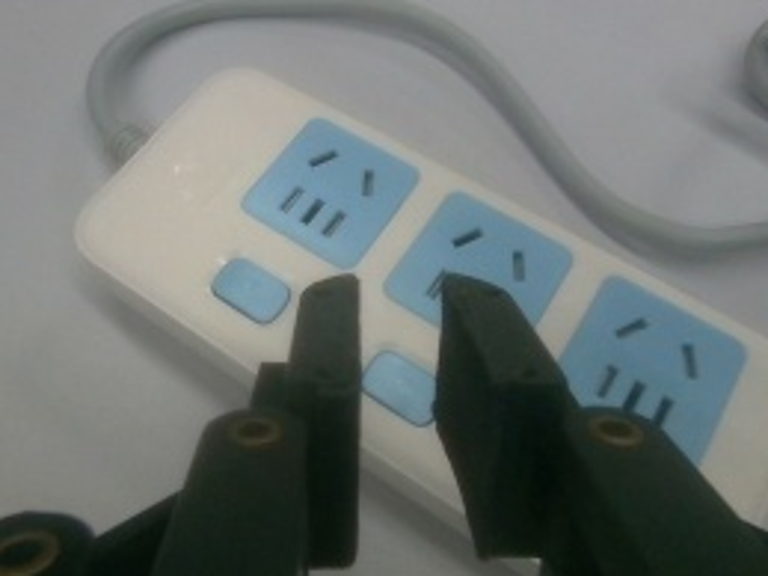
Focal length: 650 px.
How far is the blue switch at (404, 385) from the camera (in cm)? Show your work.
Physical span ~ 1.1 cm
Endpoints: (391, 408), (417, 365)
Span in the image = sqrt((417 - 391)**2 + (408 - 365)**2) = 50 px
Depth = focal length * physical span / span in the image = 650 * 1.1 / 50 = 14.3 cm
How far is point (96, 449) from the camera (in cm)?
16.6
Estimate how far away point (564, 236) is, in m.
0.155
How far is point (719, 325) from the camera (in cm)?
14.5
